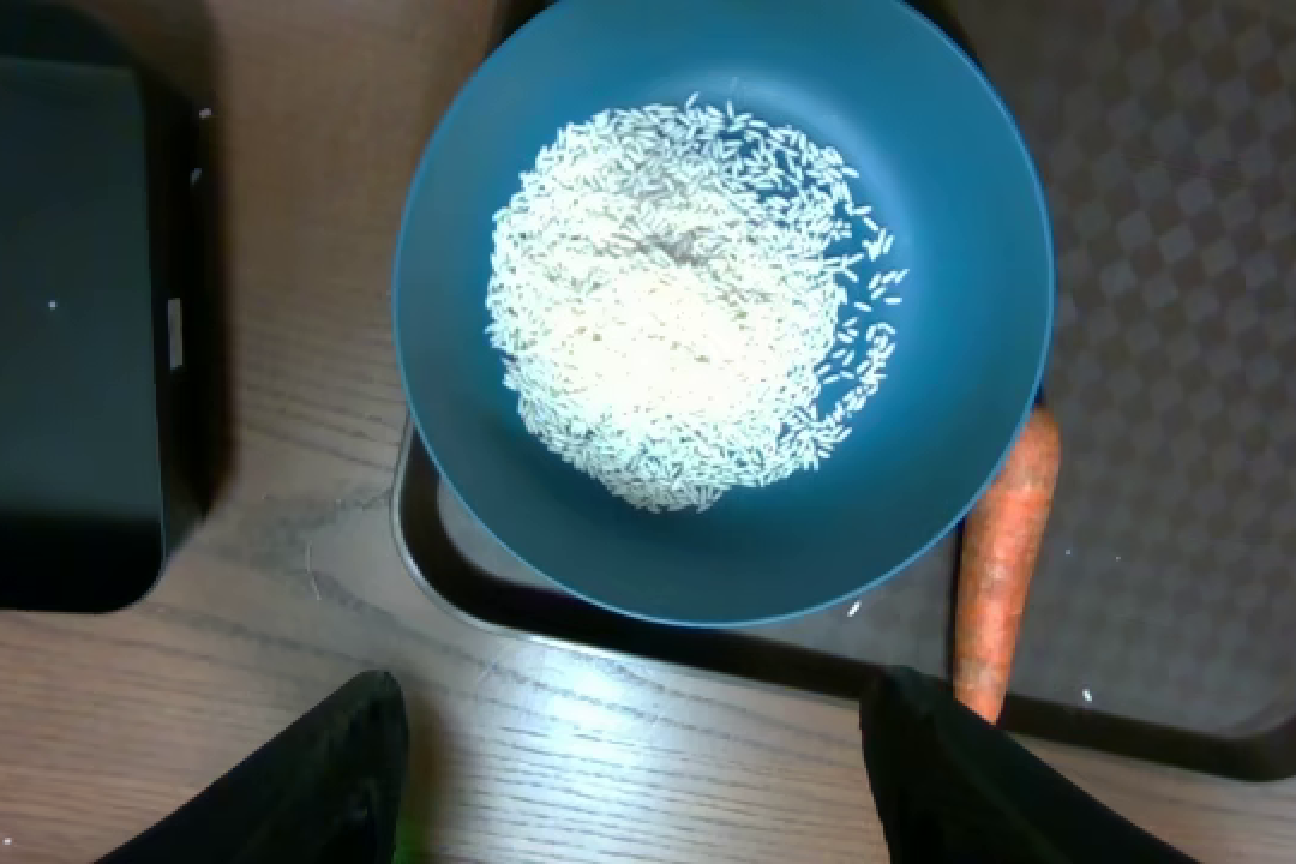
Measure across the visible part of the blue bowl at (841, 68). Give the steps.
Physical size ≈ 20.5 cm
Opposite edges: (394, 313), (1052, 313)
Size in the image = 1052 − 394 = 658 px
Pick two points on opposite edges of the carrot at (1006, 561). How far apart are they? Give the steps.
Physical size ≈ 2.5 cm
Opposite edges: (964, 551), (1034, 568)
Size in the image = √((1034 − 964)² + (568 − 551)²) = 72 px
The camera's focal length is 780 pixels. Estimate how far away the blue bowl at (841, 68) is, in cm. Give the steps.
Depth = focal length × physical size / size in the image = 780 × 20.5 / 658 = 24.3 cm
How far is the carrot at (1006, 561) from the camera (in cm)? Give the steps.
Depth = focal length × physical size / size in the image = 780 × 2.5 / 72 = 27.1 cm
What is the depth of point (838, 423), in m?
0.291
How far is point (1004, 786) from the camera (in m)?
0.065
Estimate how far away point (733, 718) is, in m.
0.321
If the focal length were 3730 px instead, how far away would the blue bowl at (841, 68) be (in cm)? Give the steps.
Depth = focal length × physical size / size in the image = 3730 × 20.5 / 658 = 116.2 cm
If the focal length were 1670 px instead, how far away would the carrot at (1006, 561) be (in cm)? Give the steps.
Depth = focal length × physical size / size in the image = 1670 × 2.5 / 72 = 58.0 cm
